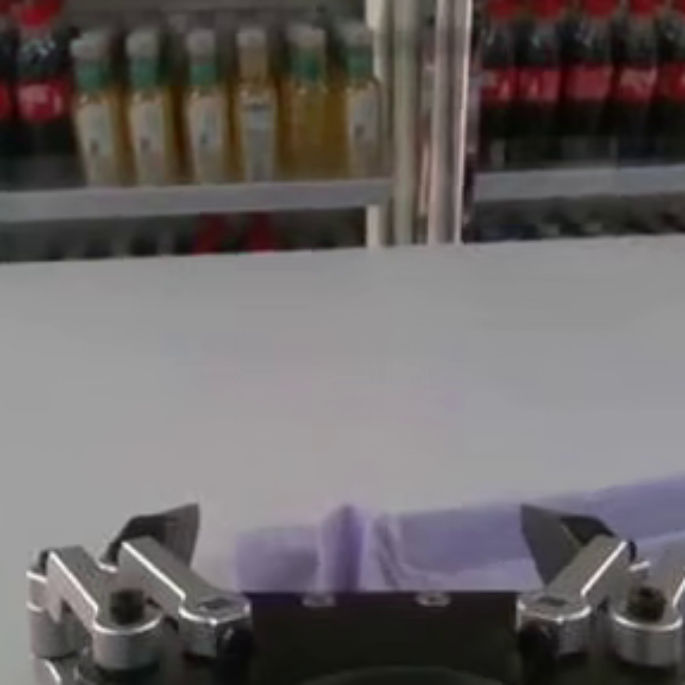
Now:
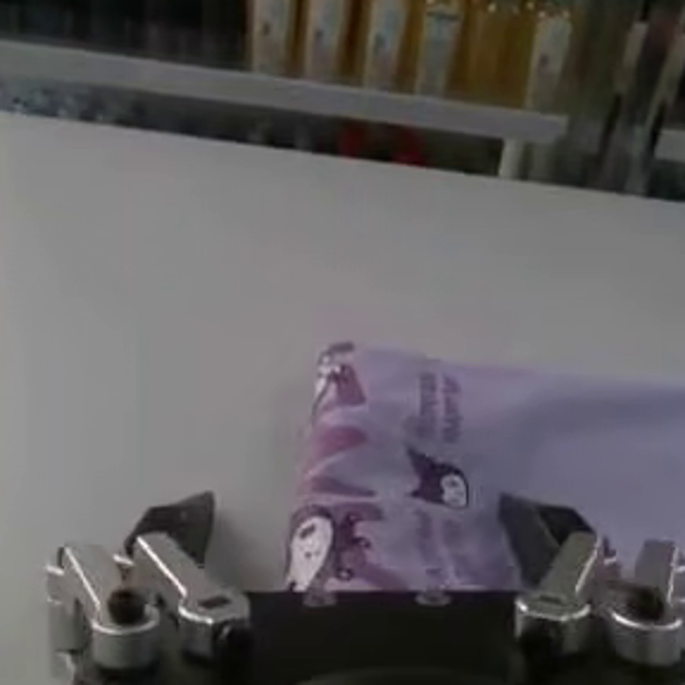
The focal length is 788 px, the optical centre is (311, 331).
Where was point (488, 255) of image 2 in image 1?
[207, 328]
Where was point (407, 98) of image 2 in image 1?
[240, 186]
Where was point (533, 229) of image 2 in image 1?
[265, 295]
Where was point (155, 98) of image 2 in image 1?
[21, 225]
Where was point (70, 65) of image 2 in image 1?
out of view
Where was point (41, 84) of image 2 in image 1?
out of view
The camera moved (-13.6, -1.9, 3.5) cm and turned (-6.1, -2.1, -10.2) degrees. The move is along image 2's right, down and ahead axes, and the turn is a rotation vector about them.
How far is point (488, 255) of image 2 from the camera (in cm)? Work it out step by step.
In image 1: (207, 328)
Lens distortion: small
With the camera's turn undone = (207, 328) rotated by (6.1, 2.1, 10.2) degrees = (245, 228)
Disparity in x = 245 − 488 = -243 px
Pixels from centre = 245 − 311 = -66 px
Depth = (focal length × move right − pixels from centre × move ahead) / disparity = (788 × (-13.6) − (-66) × 3.5) / (-243) = (-10716.8 − (-231)) / (-243) = -10485.8 / (-243) = 43.2 cm
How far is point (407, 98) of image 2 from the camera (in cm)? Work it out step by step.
In image 1: (240, 186)
Lens distortion: small
With the camera's turn undone = (240, 186) rotated by (6.1, 2.1, 10.2) degrees = (302, 90)
Disparity in x = 302 − 407 = -105 px
Pixels from centre = 302 − 311 = -9 px
Depth = (focal length × move right − pixels from centre × move ahead) / disparity = (788 × (-13.6) − (-9) × 3.5) / (-105) = (-10716.8 − (-31.5)) / (-105) = -10685.3 / (-105) = 101.8 cm
